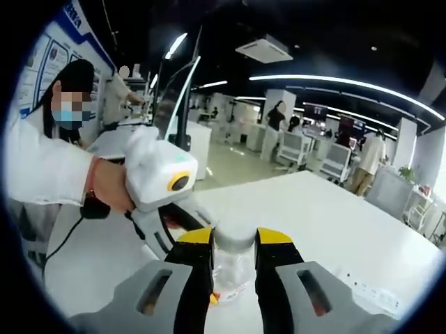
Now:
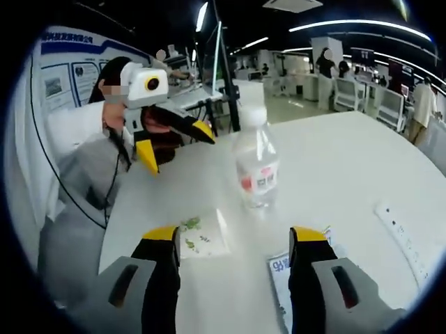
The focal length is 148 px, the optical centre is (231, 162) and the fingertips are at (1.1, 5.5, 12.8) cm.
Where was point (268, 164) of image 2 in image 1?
[243, 283]
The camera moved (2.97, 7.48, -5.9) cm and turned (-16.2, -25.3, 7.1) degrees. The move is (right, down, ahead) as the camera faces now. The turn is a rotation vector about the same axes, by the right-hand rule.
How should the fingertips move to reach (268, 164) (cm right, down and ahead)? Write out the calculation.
Match in image 1: (243, 283)
Lens distortion: too large to triangulate
Depth by eye ≈ 17.1 cm
Right of the camera = (x − centre x) × depth ÷ focal length = (268 − 231) × 17.1 ÷ 148 = 4.3 cm
Down from the camera = (y − centre y) × depth ÷ focal length = (164 − 162) × 17.1 ÷ 148 = 0.2 cm
Offset = (right, down, depth) − fingertips = (4.3, 0.2, 17.1) − (1.1, 5.5, 12.8) = (3.2, -5.3, 4.3) cm
Would the fingertips close on that exact spot? no
